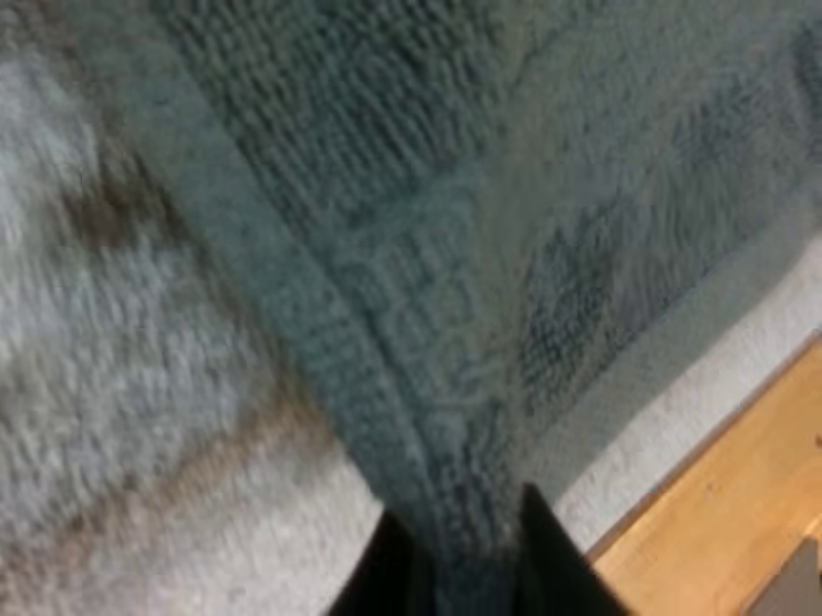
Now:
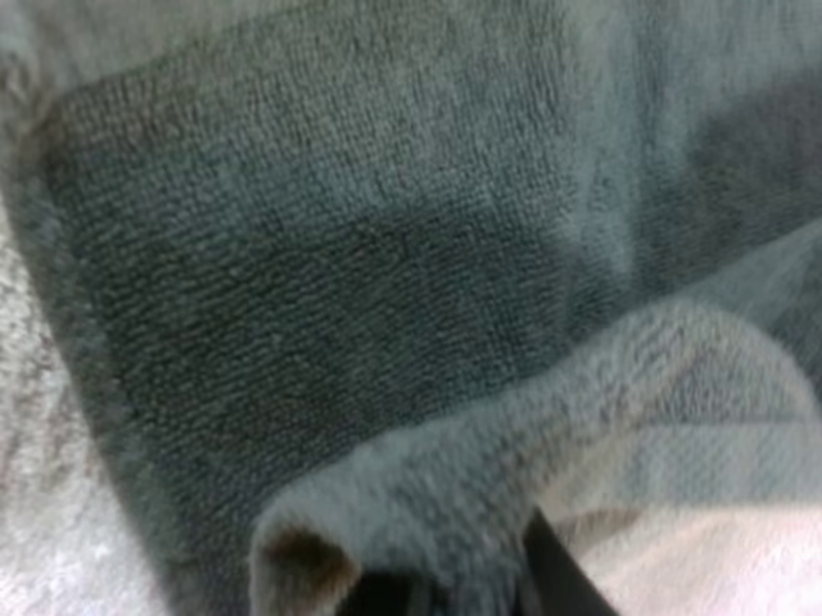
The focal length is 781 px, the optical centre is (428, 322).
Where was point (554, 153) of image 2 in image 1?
out of view
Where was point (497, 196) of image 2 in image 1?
out of view
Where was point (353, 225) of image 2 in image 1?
out of view
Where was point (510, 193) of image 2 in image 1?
out of view
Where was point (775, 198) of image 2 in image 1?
out of view
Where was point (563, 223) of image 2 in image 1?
out of view
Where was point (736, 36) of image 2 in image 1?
out of view
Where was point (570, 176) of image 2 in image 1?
out of view
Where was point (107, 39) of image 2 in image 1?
out of view
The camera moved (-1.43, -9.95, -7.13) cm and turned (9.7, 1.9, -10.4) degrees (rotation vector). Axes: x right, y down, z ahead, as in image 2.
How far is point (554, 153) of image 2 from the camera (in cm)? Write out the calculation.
Same point in image 1: out of view, so can't triangulate
Depth ≈ 18.6 cm
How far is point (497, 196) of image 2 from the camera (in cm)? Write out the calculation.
Same point in image 1: out of view, so can't triangulate
Depth ≈ 17.8 cm
